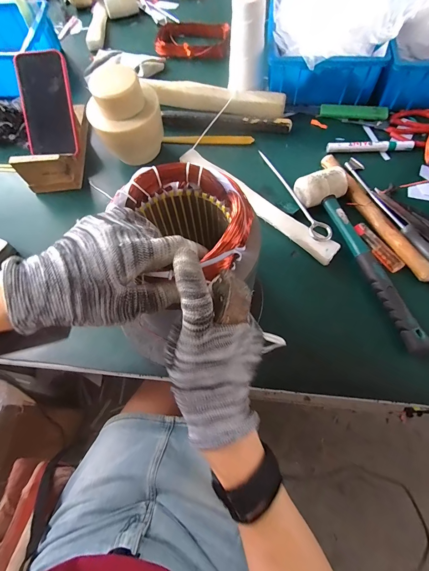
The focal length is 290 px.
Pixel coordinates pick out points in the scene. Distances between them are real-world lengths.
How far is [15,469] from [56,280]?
21.15 inches

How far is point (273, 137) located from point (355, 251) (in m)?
0.27

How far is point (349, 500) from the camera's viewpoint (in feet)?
3.00

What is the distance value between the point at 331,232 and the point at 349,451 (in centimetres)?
87.0

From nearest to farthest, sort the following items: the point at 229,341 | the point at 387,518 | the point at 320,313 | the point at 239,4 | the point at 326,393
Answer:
1. the point at 229,341
2. the point at 326,393
3. the point at 320,313
4. the point at 239,4
5. the point at 387,518

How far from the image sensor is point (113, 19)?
0.71 m

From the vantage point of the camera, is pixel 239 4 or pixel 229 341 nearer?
pixel 229 341

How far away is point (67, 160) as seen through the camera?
470 mm

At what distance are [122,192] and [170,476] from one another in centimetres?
42.5

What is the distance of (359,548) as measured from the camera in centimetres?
86.4

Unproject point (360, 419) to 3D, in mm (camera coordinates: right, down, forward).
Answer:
(481, 443, 961)

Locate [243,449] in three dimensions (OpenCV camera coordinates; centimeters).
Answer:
(2.5, 14.2, 25.1)

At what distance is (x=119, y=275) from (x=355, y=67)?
549 mm

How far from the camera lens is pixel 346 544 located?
884mm

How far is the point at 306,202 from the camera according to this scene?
439 millimetres

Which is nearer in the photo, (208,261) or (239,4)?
(208,261)

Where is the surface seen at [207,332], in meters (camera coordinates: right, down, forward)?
(-0.005, 0.034, 0.212)

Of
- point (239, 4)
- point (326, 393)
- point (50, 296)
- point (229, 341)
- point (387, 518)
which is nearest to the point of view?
point (50, 296)

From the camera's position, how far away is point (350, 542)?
34.67 inches

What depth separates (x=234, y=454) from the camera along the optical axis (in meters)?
0.25

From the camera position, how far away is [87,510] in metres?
0.43

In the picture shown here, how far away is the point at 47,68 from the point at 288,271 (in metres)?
0.51

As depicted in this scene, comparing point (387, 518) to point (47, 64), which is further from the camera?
point (387, 518)
